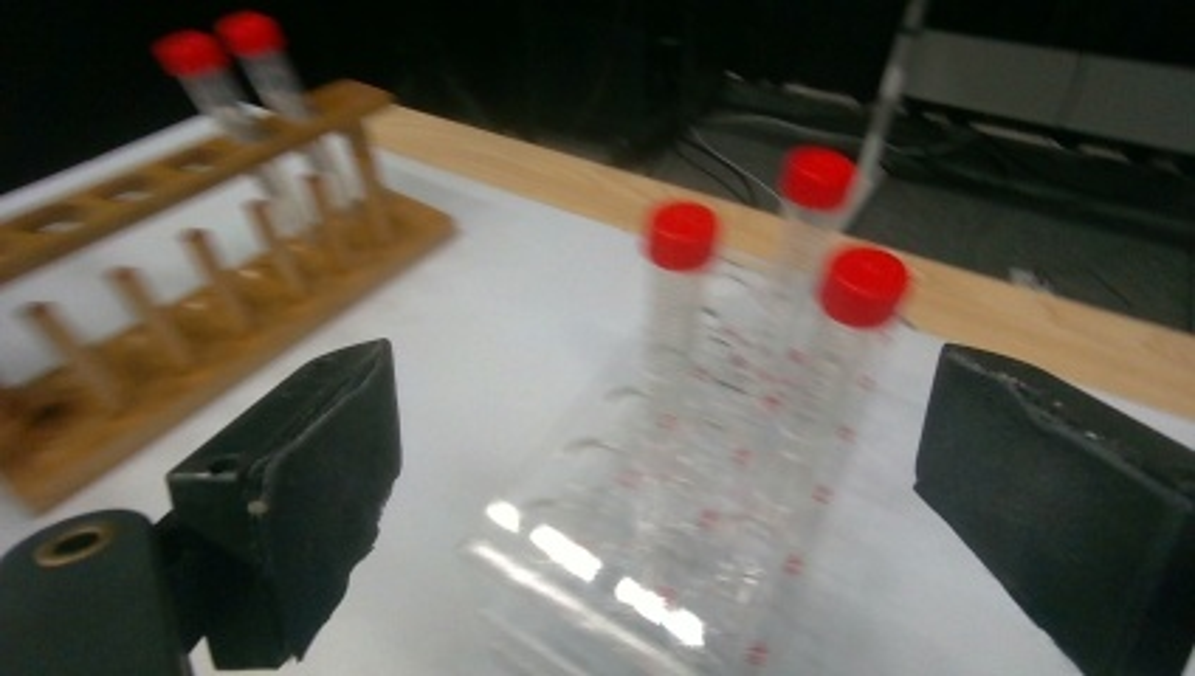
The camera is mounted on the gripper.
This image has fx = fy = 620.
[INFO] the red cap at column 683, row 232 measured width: 0.017 m
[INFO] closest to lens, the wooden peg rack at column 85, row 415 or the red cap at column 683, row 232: the red cap
